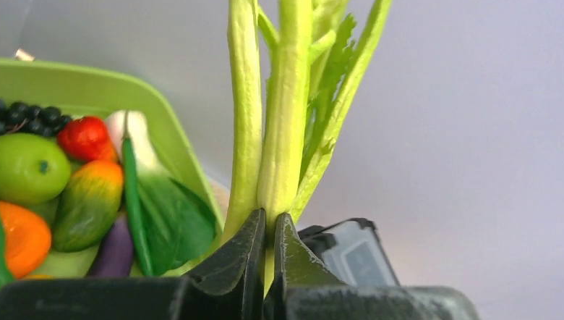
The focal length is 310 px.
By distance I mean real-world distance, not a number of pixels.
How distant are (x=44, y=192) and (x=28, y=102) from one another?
0.440 feet

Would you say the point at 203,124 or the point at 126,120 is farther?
the point at 203,124

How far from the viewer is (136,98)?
460 mm

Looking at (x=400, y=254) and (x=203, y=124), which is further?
(x=400, y=254)

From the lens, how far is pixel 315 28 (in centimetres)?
15.2

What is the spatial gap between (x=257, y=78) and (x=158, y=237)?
1.030 feet

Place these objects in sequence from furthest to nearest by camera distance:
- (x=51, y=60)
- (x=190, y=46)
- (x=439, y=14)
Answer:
(x=51, y=60), (x=190, y=46), (x=439, y=14)

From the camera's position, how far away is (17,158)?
30.9cm

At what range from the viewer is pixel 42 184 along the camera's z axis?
1.051ft

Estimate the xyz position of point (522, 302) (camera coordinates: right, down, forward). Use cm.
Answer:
(65.8, 39.0, 82.2)

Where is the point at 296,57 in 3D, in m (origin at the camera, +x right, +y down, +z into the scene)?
(0.007, -0.046, 0.141)

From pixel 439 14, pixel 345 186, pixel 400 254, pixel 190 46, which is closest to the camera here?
pixel 439 14

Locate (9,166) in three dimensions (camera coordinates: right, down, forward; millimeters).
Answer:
(-264, 6, 304)

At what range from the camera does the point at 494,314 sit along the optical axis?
0.855 meters

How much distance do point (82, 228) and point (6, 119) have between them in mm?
149

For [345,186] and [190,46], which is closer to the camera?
[190,46]

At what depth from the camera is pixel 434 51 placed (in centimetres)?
38.6

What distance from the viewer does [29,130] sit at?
0.371 meters

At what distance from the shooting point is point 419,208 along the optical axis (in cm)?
60.4

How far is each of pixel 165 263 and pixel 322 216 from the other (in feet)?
1.161

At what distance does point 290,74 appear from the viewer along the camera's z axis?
141 millimetres

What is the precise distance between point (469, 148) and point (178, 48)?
46.2 centimetres

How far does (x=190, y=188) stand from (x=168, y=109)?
0.403 feet
